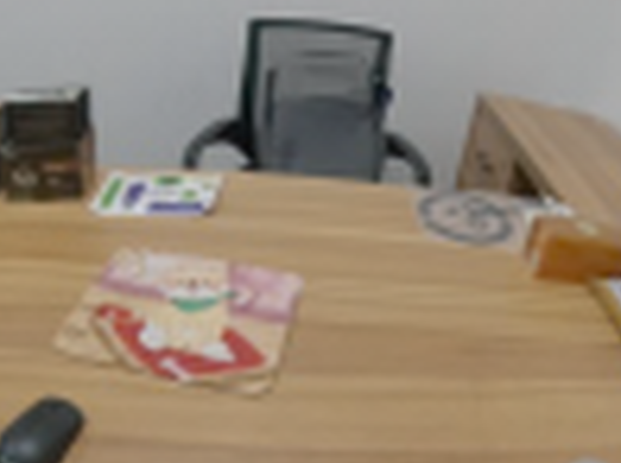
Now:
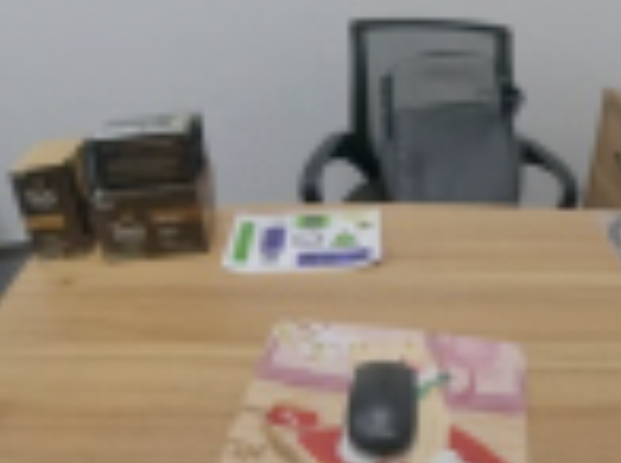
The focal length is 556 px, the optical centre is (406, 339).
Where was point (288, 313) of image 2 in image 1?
[128, 243]
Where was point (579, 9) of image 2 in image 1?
[470, 21]
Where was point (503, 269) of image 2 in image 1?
[311, 224]
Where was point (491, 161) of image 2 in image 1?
[355, 151]
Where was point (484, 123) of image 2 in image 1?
[354, 117]
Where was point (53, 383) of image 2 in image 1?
out of view
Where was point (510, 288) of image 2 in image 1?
[310, 238]
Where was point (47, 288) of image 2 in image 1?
out of view
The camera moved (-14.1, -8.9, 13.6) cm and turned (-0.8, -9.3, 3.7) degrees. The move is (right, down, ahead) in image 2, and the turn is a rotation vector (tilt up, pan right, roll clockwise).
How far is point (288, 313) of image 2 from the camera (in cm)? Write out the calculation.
In image 1: (128, 243)
Lens distortion: too large to triangulate
Estimated depth ≈ 59.5 cm
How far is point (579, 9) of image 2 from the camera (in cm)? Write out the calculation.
In image 1: (470, 21)
Lens distortion: too large to triangulate
Estimated depth ≈ 150.9 cm
